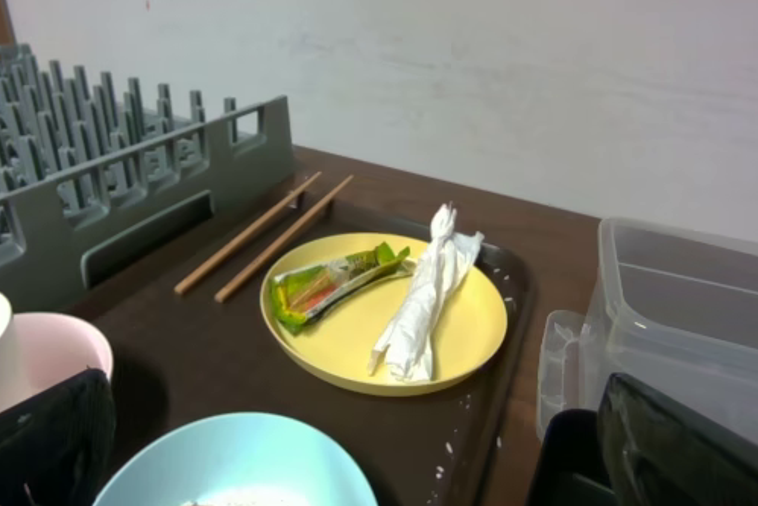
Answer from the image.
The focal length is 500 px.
Operator: If I add a logo on one half, which half makes it overlap the part of the blue bowl @ (248,465), left or right?
Robot: Left.
Operator: Cutting the print down the middle and keeping only the right piece, would you still have most of the blue bowl @ (248,465)?
Robot: No.
